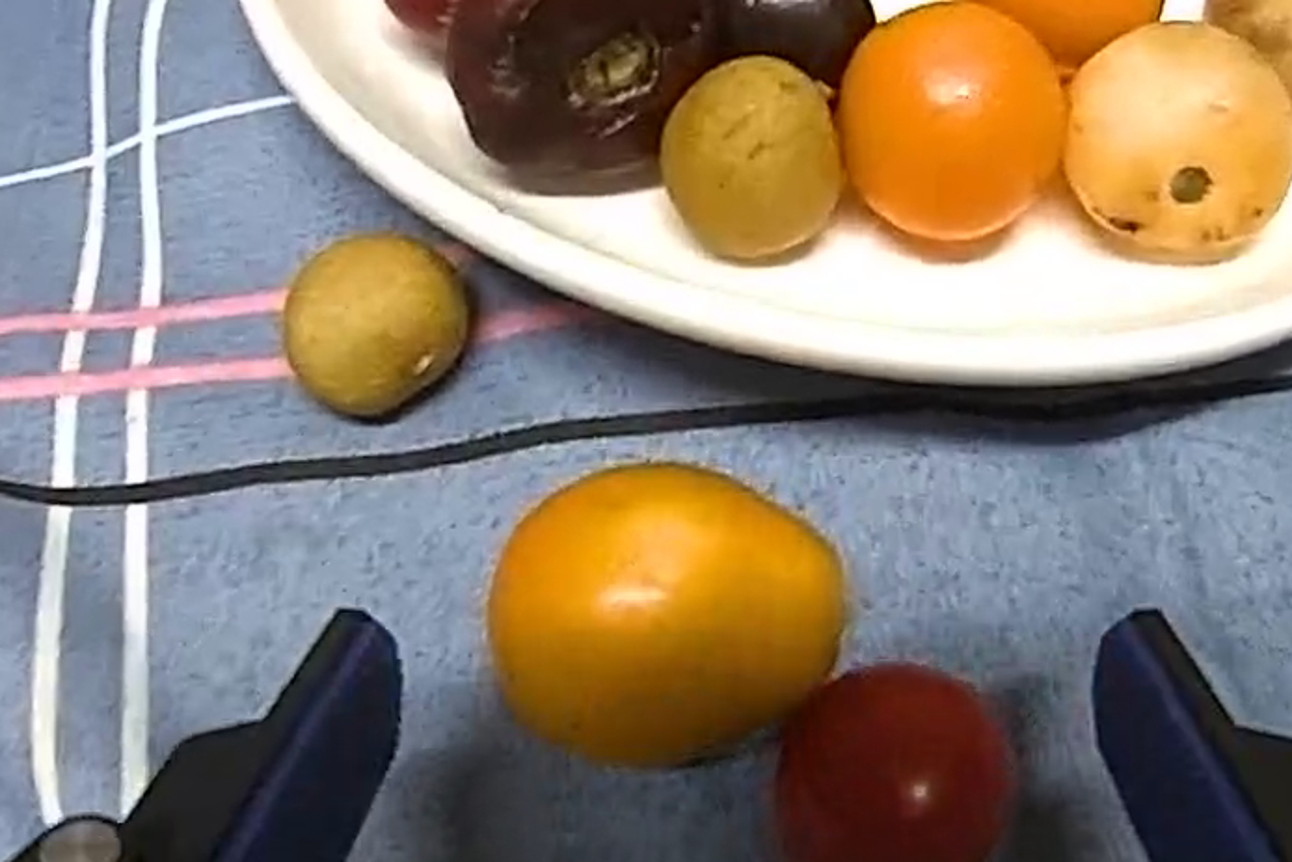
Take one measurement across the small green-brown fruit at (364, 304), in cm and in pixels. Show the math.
Real size ≈ 2.6 cm
Edge pixels: (324, 246), (427, 394)
Size in the image = √((427 − 324)² + (394 − 246)²) = 180 px
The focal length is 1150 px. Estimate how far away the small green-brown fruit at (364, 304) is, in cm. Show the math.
Depth = focal length × real size / size in the image = 1150 × 2.6 / 180 = 16.6 cm
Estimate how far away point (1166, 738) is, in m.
0.10
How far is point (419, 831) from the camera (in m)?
0.13
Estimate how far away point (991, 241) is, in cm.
18.1
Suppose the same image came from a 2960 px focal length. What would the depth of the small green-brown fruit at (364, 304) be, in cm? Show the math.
Depth = focal length × real size / size in the image = 2960 × 2.6 / 180 = 42.8 cm
